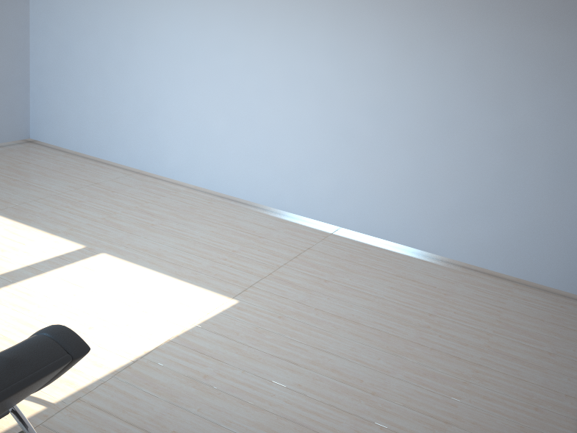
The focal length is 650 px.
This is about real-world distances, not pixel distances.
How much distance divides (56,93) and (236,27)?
8.10 ft

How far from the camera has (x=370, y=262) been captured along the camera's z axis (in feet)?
18.2

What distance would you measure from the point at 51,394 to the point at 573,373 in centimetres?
316

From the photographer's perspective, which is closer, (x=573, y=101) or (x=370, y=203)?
(x=573, y=101)

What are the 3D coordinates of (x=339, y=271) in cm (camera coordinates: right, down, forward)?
(41, 44, 525)

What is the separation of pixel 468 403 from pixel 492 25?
3003 millimetres

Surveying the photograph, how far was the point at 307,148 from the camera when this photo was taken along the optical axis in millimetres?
6116

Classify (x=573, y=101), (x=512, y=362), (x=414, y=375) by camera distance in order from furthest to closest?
1. (x=573, y=101)
2. (x=512, y=362)
3. (x=414, y=375)

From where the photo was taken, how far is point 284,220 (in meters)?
6.24

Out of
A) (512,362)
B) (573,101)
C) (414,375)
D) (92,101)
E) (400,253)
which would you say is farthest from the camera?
(92,101)

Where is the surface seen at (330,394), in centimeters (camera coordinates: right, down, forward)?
(23, 98, 359)

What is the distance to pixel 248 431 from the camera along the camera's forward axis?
320cm

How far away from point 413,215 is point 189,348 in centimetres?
270

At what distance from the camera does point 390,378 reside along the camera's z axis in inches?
151

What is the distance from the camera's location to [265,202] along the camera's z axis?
6460 millimetres

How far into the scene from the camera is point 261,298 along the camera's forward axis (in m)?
4.60

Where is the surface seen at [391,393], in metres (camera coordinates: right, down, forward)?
(0.58, 1.00, 3.68)

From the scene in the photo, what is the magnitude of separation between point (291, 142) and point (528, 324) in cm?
268

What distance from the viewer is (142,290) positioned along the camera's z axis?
448 centimetres

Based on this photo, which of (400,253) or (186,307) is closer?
(186,307)

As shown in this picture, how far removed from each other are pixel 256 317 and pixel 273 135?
240cm

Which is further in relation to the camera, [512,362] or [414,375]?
[512,362]

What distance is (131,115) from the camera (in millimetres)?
6963
